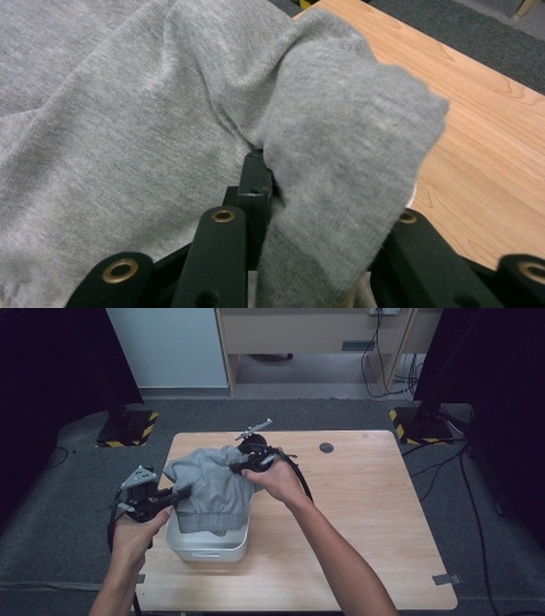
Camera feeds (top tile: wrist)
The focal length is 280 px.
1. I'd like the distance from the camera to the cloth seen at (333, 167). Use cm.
The distance between the lens and the cloth seen at (333, 167) is 6.9 cm.
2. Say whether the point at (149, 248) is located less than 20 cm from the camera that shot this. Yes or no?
yes
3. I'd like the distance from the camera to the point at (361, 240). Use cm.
The estimated depth of the point at (361, 240) from the camera is 6.2 cm.
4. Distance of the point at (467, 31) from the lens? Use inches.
The point at (467, 31) appears at a camera distance of 45.2 in.
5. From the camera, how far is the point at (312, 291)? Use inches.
In camera coordinates, the point at (312, 291) has a depth of 2.6 in.
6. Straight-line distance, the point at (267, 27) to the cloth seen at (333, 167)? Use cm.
Going straight from the point at (267, 27) to the cloth seen at (333, 167) covers 8.3 cm.
